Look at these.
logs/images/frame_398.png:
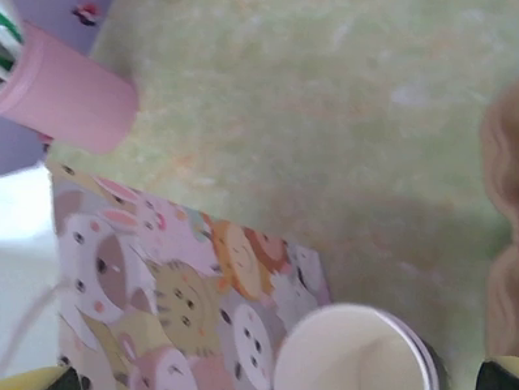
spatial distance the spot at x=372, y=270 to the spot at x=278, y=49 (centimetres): 25.7
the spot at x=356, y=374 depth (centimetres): 36.9
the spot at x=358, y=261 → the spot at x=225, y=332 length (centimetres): 17.5
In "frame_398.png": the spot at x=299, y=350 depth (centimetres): 30.2
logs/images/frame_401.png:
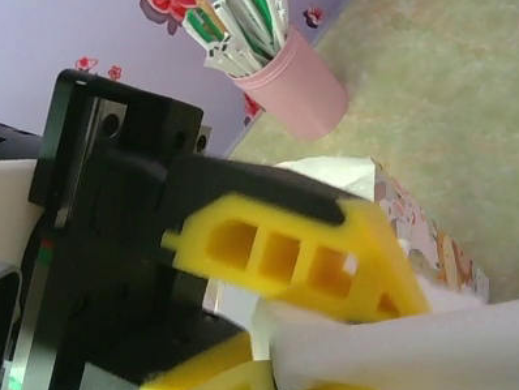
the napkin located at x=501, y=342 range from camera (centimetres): 7.1
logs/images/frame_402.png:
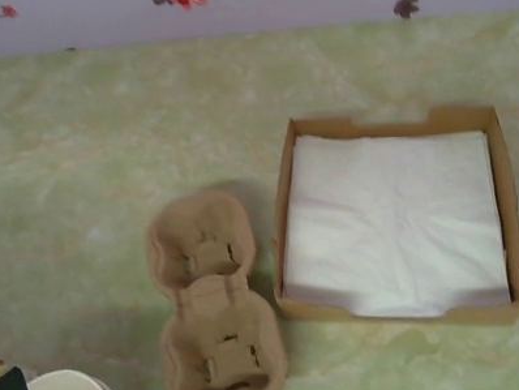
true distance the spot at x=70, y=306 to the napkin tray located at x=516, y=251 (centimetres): 44.2
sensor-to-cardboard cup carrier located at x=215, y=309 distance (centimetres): 45.4
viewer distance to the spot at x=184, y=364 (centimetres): 44.0
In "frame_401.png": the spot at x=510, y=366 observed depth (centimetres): 7.0
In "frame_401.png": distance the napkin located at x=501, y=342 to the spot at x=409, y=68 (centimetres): 67.4
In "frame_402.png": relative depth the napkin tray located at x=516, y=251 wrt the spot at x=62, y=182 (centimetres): -20.0
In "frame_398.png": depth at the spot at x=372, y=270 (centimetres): 41.3
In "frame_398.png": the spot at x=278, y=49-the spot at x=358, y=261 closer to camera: spot at x=358, y=261
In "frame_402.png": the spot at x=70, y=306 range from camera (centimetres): 54.2
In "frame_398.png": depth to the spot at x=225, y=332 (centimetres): 27.9
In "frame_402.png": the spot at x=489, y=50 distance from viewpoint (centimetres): 60.2
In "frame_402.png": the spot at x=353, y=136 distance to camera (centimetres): 55.8
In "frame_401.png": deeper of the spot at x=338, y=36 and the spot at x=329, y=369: spot at x=338, y=36
